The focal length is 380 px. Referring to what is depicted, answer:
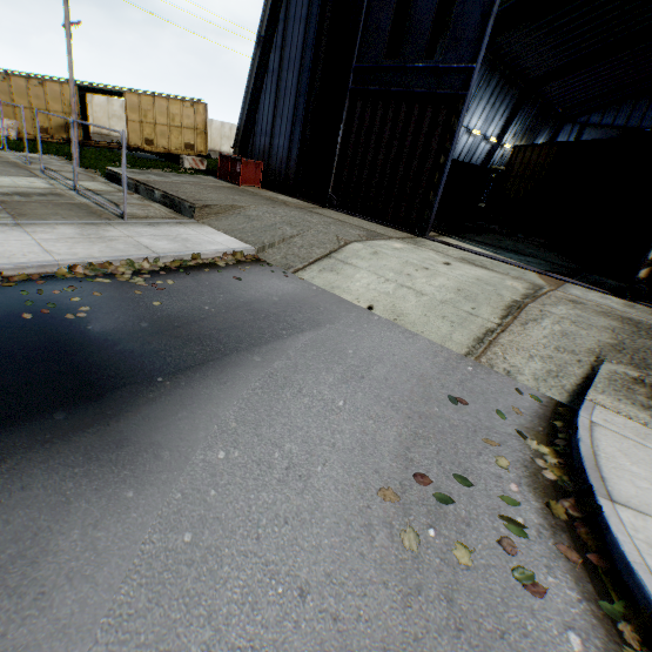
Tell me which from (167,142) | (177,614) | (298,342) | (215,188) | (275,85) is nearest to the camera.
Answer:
(177,614)

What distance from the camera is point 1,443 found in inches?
125

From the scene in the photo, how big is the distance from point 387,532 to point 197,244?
25.6ft

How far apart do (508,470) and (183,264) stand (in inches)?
278

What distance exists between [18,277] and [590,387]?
9236mm

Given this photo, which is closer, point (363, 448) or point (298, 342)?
point (363, 448)

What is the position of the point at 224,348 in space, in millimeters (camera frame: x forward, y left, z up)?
(5335, 1462, -314)

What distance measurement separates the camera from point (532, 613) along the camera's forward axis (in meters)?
2.88

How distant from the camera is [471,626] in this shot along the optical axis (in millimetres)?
2699

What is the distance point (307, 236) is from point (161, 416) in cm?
772

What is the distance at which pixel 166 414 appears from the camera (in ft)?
12.8

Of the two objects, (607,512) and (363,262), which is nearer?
(607,512)

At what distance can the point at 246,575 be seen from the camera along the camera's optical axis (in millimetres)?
2663

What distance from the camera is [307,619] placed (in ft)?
8.21

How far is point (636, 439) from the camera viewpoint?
16.2ft

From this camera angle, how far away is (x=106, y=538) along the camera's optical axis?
2.67 m

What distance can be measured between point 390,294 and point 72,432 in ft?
20.8

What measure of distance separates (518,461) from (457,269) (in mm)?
6035

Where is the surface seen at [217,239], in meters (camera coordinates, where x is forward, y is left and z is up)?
(9.86, 2.91, 2.33)

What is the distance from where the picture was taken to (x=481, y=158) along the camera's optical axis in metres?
38.5

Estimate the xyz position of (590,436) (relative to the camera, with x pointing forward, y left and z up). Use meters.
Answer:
(4.81, -3.22, -1.35)

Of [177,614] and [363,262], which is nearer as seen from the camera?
[177,614]

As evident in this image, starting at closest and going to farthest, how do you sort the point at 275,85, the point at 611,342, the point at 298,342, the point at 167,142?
1. the point at 298,342
2. the point at 611,342
3. the point at 275,85
4. the point at 167,142
